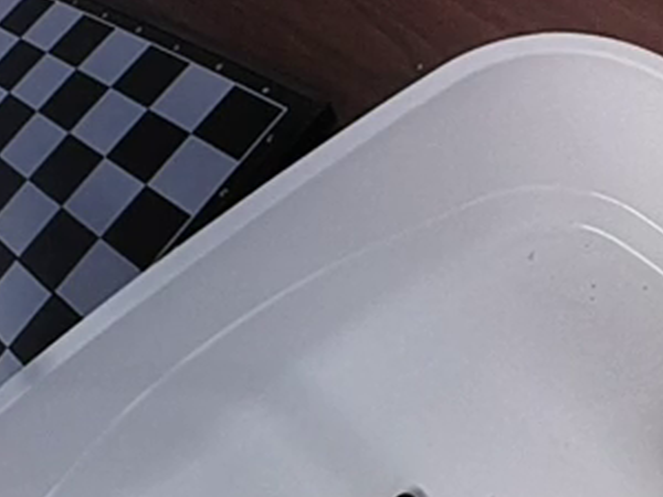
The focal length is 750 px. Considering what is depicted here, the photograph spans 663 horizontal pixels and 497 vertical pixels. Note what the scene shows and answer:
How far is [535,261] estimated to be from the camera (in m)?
0.281

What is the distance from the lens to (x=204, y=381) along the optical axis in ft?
0.866

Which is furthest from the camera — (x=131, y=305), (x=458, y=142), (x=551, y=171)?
(x=551, y=171)

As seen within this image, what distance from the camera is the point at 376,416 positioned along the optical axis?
0.882 ft

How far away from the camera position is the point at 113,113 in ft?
1.166

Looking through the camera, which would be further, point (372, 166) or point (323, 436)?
point (323, 436)

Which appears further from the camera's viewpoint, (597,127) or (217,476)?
(217,476)

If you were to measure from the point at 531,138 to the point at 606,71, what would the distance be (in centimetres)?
3.9

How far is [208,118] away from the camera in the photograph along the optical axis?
33.7 cm

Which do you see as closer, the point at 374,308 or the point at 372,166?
the point at 372,166

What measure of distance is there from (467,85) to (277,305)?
0.323ft

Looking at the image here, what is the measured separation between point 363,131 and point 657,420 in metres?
0.141

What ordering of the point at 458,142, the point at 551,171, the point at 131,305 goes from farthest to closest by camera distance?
1. the point at 551,171
2. the point at 458,142
3. the point at 131,305

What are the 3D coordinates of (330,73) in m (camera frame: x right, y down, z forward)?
(0.000, -0.083, 0.353)

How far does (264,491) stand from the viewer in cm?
26.5

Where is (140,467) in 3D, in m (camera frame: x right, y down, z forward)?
(-0.072, 0.084, 0.271)

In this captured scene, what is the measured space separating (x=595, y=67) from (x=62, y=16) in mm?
309

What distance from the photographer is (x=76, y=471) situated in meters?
0.255

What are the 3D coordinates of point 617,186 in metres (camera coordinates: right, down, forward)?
(0.104, -0.023, 0.259)

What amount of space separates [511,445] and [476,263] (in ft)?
0.234

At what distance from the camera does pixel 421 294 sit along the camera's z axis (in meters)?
0.285

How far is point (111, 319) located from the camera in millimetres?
223

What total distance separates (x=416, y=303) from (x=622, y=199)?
0.087 metres
